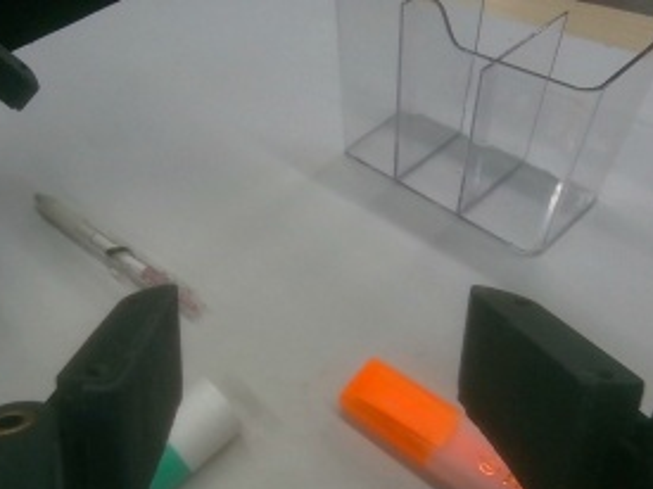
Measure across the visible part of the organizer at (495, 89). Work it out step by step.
Actual size ≈ 13.2 cm
Opposite edges: (345, 126), (628, 126)
Size in the image = 628 - 345 = 283 px
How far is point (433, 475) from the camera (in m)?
0.186
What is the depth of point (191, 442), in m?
0.183
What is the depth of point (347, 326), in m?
0.231
